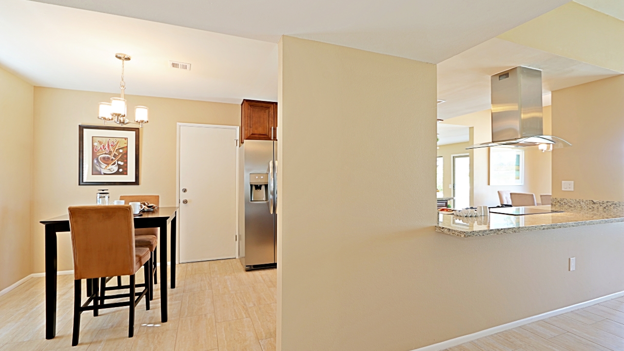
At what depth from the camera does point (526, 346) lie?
2.14 meters

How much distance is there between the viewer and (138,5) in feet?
4.69

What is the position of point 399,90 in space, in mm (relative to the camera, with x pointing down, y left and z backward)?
(-593, -617, -2064)

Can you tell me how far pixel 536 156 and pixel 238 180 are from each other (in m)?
6.78

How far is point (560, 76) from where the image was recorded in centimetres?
285

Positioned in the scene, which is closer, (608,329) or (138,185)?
(608,329)

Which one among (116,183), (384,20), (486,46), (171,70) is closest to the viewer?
(384,20)

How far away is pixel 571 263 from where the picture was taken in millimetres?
2686

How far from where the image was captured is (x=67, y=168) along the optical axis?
3785 mm

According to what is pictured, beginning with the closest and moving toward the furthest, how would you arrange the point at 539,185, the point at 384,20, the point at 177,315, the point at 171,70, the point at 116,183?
the point at 384,20, the point at 177,315, the point at 171,70, the point at 116,183, the point at 539,185

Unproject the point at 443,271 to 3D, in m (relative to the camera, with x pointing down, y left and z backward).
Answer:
(0.70, -0.97, -2.16)

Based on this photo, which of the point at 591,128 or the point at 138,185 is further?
the point at 138,185

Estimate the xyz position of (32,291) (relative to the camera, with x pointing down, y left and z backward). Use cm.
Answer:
(126, 303, -320)

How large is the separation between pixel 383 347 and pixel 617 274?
9.13ft

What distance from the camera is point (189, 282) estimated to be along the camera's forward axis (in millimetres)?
3436

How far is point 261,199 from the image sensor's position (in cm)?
414

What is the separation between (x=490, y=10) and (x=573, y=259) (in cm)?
248

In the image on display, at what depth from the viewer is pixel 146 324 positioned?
2459 millimetres

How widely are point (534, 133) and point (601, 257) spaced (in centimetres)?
143

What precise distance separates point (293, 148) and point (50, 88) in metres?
3.85

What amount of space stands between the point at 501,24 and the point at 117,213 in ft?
9.18

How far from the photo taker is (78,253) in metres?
2.17
